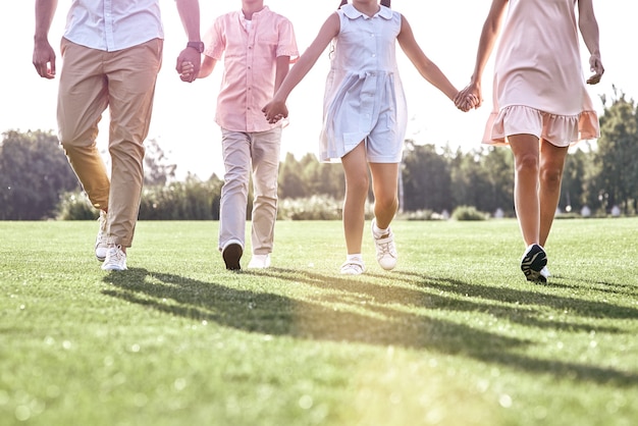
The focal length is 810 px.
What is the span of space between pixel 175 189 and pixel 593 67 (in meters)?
23.7

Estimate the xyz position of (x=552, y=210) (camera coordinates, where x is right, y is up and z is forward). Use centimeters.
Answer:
(163, 2, 560)

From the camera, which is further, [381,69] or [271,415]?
[381,69]

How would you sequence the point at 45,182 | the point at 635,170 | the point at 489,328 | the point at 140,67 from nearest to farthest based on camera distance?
the point at 489,328, the point at 140,67, the point at 635,170, the point at 45,182

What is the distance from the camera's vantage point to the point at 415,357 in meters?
2.31

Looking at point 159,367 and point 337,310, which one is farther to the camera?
point 337,310

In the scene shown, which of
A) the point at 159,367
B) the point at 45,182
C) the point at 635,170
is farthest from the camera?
the point at 45,182

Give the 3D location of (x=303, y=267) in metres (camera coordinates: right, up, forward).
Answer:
(-0.12, -0.42, 6.17)

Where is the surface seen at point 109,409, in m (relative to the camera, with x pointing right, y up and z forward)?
(-0.45, -0.42, 1.72)

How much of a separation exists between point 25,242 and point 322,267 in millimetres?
4990

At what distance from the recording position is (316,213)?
29.7m

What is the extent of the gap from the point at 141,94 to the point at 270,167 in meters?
1.30

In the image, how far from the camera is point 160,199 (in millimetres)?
27562

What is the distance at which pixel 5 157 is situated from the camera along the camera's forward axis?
62938mm

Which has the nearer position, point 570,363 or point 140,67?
point 570,363

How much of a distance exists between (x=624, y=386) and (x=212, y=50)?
4852 mm

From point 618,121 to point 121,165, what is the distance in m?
46.9

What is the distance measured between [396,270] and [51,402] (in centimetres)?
424

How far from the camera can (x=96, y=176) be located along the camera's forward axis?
566 centimetres

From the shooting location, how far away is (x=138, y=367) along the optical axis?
83.1 inches

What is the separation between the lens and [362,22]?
217 inches

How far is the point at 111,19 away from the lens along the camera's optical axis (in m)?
5.11

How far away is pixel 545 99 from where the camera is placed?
5172 millimetres
